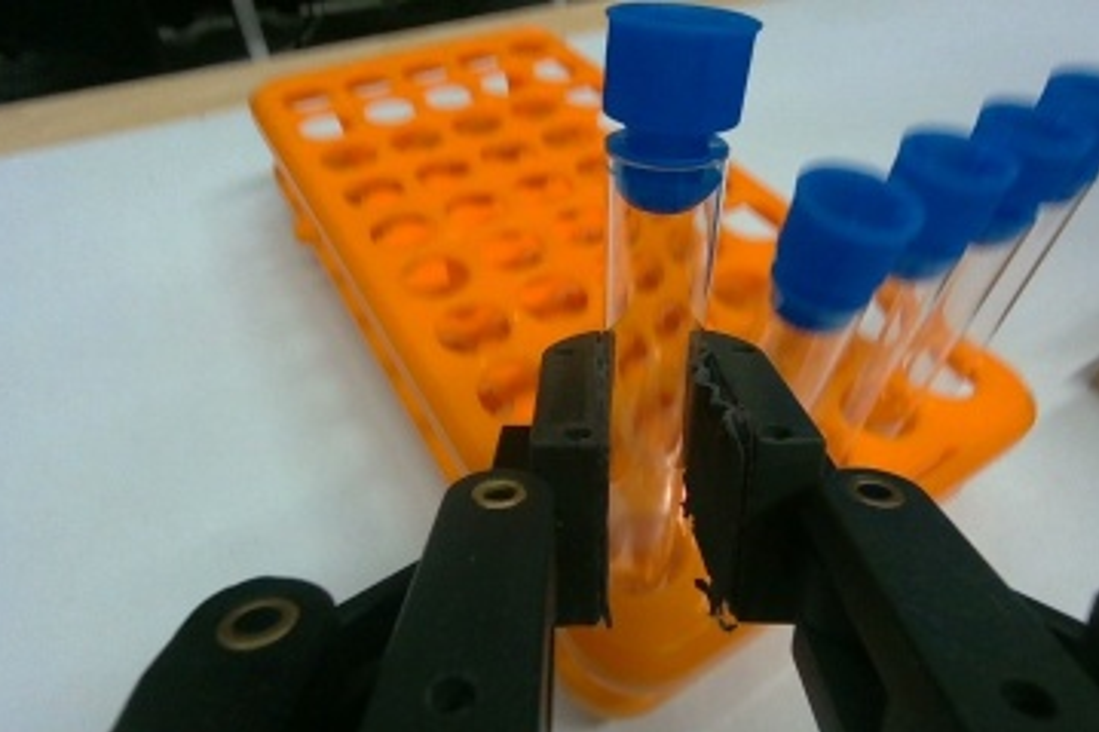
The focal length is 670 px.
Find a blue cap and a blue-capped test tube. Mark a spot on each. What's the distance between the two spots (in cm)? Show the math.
Blue cap: pixel (852, 225), depth: about 8.1 cm
Blue-capped test tube: pixel (959, 173), depth: about 9.6 cm
Difference in the image plane: about 2.4 cm
Depth difference = 9.6 - 8.1 = 1.5 cm
Total distance = sqrt(difference in the image plane^2 + depth difference^2) = sqrt(2.4^2 + 1.5^2) = 2.8 cm
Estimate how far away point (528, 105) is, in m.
0.240
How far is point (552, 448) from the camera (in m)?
0.075
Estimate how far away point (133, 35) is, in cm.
134.4
